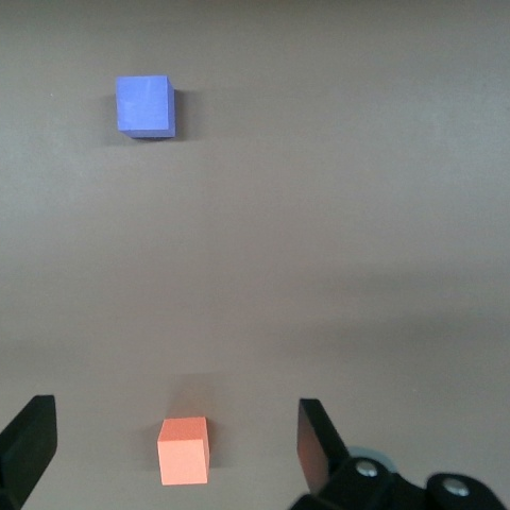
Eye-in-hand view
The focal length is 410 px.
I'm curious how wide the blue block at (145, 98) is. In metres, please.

0.065m

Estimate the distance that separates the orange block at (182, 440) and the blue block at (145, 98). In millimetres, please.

425mm

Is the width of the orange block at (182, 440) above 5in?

No

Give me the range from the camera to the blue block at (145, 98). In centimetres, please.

46.8cm

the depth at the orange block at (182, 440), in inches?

20.8in

